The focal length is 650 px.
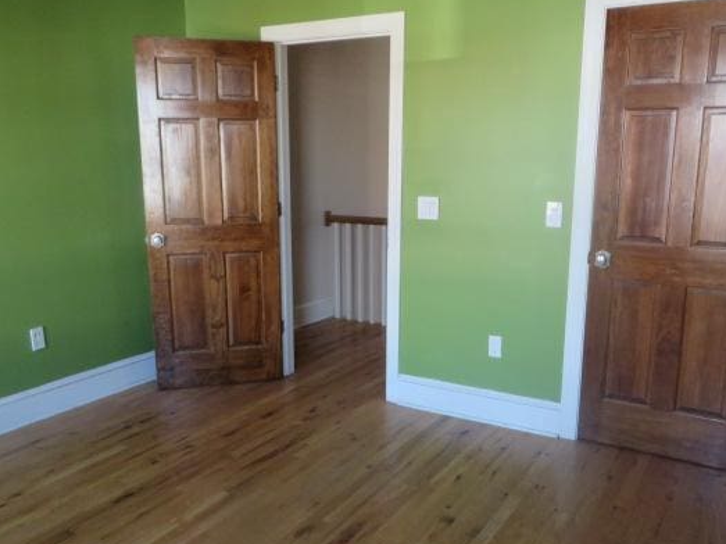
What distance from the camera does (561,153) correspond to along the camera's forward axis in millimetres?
3121

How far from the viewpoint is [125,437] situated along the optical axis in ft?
10.9

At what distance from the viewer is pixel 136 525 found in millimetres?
2525

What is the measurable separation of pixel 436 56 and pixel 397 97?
0.29m

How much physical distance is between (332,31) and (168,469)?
2.45 meters

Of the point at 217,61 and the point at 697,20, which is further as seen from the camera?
the point at 217,61

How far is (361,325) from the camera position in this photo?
560cm

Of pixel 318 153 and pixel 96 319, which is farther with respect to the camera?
pixel 318 153

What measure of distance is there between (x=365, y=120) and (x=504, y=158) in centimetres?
279

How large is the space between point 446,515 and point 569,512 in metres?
0.50

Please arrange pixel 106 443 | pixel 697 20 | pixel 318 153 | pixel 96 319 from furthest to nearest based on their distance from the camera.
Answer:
pixel 318 153
pixel 96 319
pixel 106 443
pixel 697 20

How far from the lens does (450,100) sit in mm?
3381

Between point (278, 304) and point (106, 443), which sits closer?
point (106, 443)

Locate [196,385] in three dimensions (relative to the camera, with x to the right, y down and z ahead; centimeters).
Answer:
(-103, 70, 404)

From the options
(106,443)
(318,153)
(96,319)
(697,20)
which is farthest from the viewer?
(318,153)

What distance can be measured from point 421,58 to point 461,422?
1.95 metres

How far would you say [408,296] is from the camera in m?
3.68

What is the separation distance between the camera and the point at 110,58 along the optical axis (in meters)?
3.78

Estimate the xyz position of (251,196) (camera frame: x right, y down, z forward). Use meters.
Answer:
(-0.67, -0.45, 3.95)

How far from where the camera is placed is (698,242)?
290 centimetres

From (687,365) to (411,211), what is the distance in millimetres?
1581

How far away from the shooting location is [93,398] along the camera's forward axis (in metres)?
3.84

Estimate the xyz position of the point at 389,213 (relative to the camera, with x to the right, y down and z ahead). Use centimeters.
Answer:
(15, -33, 368)
